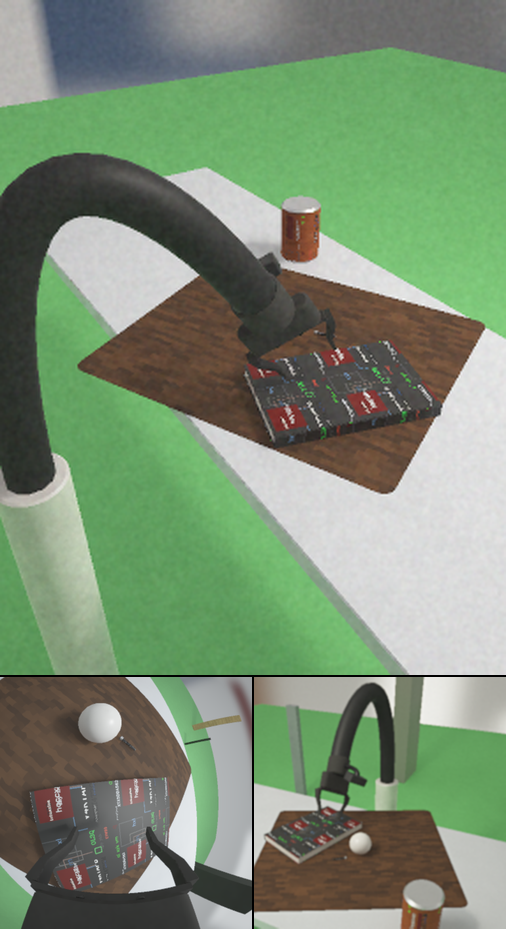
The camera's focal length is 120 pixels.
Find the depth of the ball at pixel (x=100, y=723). Measured from the camera, the ball at pixel (x=100, y=723) is 10.4 cm away.
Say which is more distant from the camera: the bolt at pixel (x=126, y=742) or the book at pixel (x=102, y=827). Measured from the camera, the farther of the bolt at pixel (x=126, y=742) and the book at pixel (x=102, y=827) is the bolt.
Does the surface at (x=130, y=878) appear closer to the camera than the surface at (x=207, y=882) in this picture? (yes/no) Yes
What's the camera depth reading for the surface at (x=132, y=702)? The range from the camera to the surface at (x=132, y=702) is 18.6 cm.
